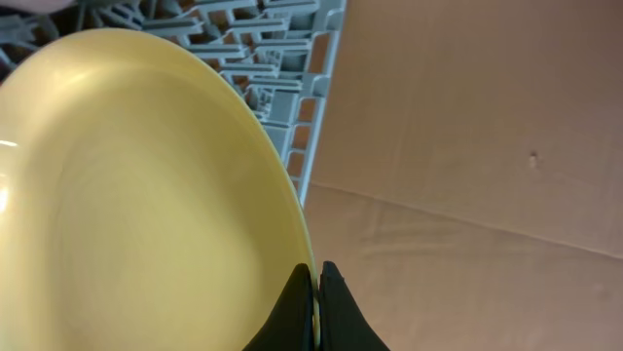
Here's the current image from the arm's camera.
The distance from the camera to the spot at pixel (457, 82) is 20.1 inches.
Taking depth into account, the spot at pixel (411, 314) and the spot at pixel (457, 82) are 15.2 inches apart.
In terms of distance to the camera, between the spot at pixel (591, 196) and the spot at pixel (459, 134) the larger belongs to the spot at pixel (459, 134).
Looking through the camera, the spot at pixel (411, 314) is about 20.3 inches away.
